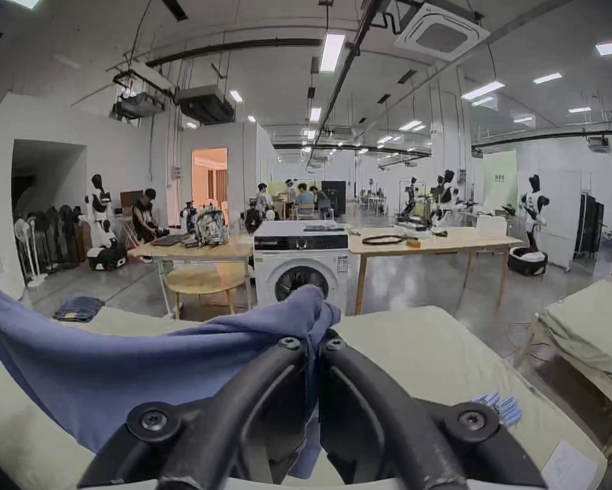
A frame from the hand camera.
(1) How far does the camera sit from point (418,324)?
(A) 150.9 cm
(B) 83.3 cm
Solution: B
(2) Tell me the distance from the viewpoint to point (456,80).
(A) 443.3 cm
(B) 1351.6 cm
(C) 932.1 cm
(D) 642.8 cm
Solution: A
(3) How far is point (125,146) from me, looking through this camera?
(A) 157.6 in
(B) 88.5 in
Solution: A
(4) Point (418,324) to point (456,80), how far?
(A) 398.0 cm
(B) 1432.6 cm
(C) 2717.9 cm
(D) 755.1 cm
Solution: D
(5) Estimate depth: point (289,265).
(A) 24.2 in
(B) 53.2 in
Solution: B
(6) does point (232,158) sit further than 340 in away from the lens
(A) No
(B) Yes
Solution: A
